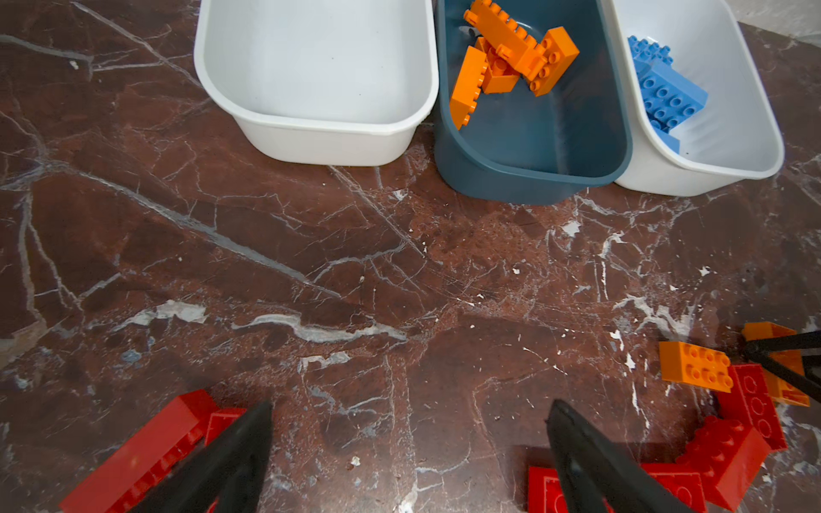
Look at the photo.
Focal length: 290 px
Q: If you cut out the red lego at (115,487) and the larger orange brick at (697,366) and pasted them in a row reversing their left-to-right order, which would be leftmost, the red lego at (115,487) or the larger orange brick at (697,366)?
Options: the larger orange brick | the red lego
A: the larger orange brick
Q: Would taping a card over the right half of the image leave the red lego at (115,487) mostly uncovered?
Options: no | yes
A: yes
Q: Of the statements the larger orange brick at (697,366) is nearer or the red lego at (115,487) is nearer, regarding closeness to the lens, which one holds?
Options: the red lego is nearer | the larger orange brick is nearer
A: the red lego is nearer
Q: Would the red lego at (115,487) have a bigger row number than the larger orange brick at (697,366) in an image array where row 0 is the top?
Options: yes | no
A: yes
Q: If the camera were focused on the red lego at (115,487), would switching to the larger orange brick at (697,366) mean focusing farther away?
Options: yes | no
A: yes
